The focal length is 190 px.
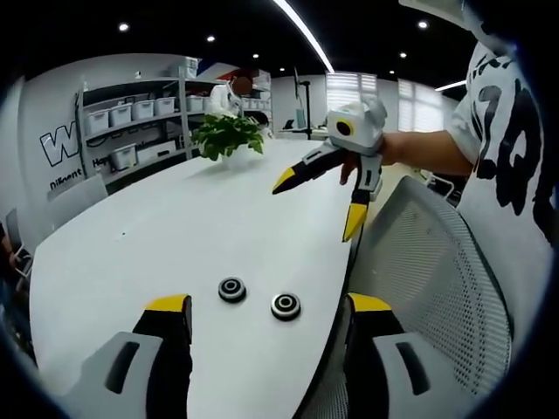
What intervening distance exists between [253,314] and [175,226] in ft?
1.156

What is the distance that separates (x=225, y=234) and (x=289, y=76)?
5694 millimetres

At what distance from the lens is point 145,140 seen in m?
2.102

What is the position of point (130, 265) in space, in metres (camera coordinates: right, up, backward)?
(-0.337, -0.122, -0.320)

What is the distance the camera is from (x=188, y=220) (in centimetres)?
49.4

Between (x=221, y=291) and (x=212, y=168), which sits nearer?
(x=221, y=291)

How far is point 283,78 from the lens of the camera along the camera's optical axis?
4421mm

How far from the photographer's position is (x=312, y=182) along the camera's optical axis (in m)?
0.715

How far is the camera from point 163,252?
14.47 inches

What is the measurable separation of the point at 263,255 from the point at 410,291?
0.274 meters

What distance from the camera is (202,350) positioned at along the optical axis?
187 mm

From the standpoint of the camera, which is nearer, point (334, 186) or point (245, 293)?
point (245, 293)

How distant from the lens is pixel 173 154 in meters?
2.129

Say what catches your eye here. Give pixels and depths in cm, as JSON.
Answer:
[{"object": "green plant", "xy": [227, 136], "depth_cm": 81.0}]

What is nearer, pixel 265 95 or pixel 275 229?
pixel 275 229

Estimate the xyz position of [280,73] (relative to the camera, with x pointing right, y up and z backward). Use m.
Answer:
(0.153, 4.214, -4.442)

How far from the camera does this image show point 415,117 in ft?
11.910

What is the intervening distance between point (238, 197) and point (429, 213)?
0.540 m
